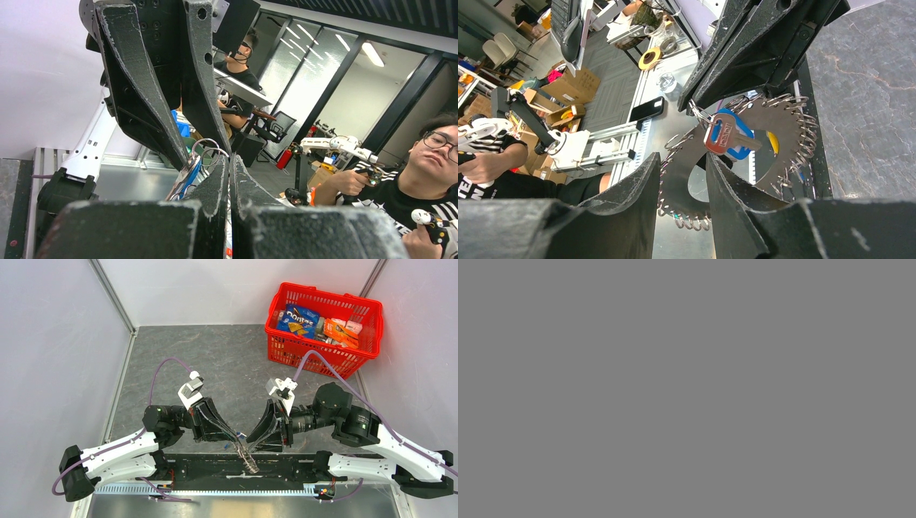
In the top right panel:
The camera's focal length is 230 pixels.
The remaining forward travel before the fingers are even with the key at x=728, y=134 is 0.3 inches.
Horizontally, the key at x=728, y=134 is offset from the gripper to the right.
